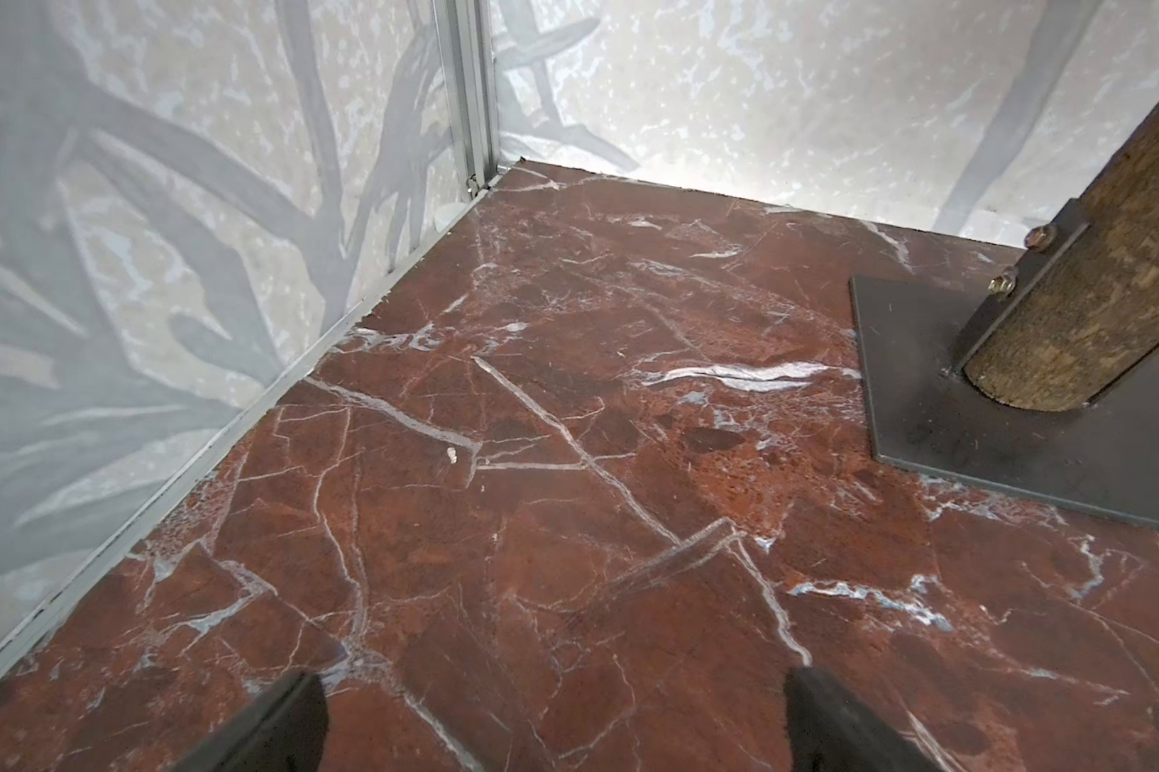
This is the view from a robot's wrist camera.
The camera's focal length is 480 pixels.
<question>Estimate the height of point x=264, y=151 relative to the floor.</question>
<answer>It's 67 mm up.</answer>
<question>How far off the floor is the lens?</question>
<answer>It's 175 mm up.</answer>
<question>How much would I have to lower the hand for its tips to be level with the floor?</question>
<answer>I'd estimate 70 mm.</answer>
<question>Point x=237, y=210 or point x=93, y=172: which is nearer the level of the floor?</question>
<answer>It's point x=237, y=210.</answer>
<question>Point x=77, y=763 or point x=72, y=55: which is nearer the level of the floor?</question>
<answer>It's point x=77, y=763.</answer>
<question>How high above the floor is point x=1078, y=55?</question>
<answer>Its height is 92 mm.</answer>
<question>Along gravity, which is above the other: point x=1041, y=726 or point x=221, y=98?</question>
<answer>It's point x=221, y=98.</answer>
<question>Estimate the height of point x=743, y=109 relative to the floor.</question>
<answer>Its height is 48 mm.</answer>
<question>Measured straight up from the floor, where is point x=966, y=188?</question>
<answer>Its height is 17 mm.</answer>
